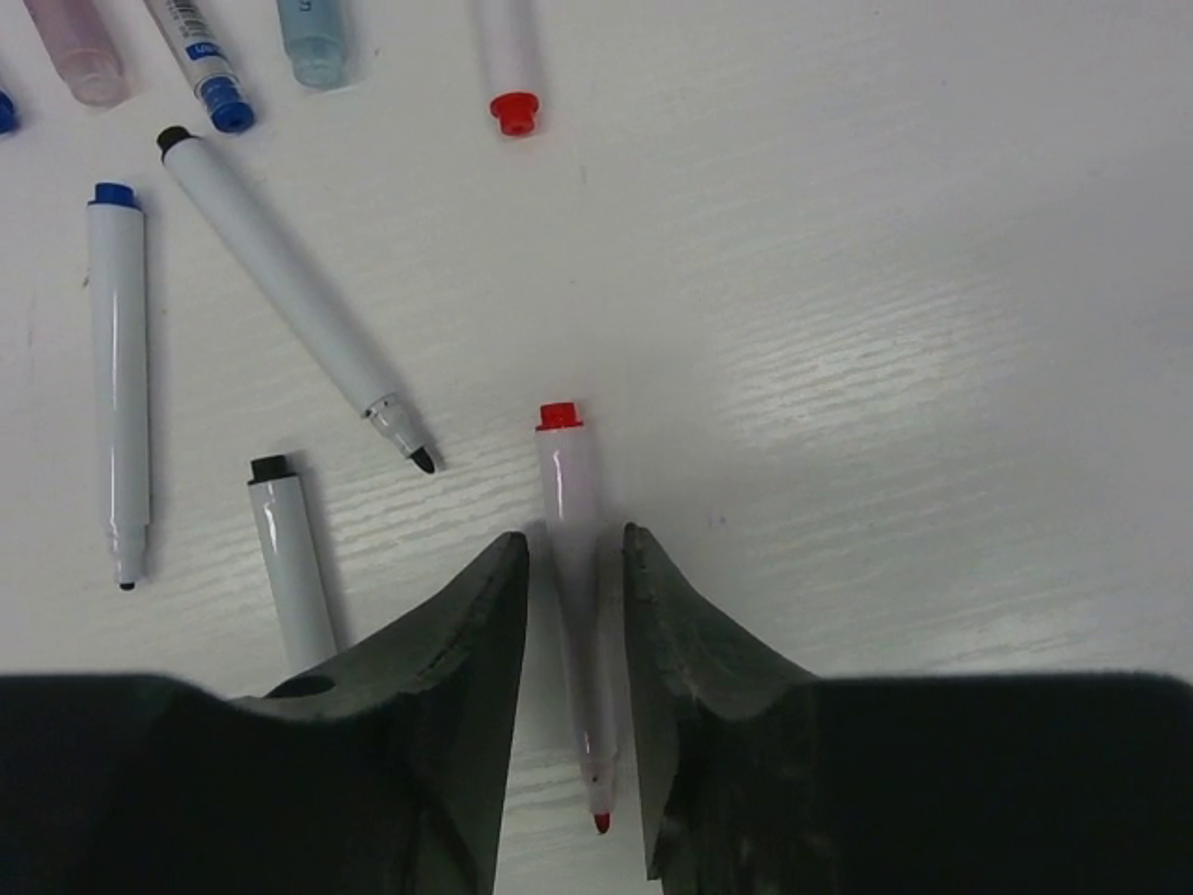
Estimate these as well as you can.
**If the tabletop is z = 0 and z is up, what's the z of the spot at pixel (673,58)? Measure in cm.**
It's 0.0cm up.

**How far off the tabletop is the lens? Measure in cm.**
It's 15.1cm up.

